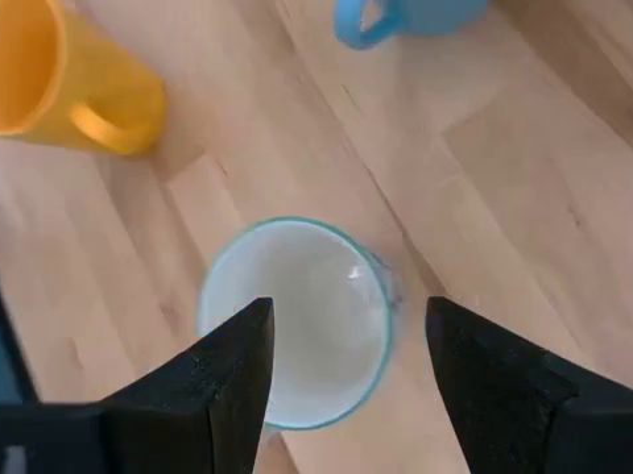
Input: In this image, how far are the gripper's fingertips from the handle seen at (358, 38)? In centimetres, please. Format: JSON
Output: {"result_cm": 16}
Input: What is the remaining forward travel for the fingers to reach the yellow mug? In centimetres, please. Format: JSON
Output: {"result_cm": 16}
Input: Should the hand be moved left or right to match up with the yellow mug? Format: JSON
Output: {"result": "left"}
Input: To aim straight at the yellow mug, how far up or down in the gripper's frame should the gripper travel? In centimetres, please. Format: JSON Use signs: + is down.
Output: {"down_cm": -5}
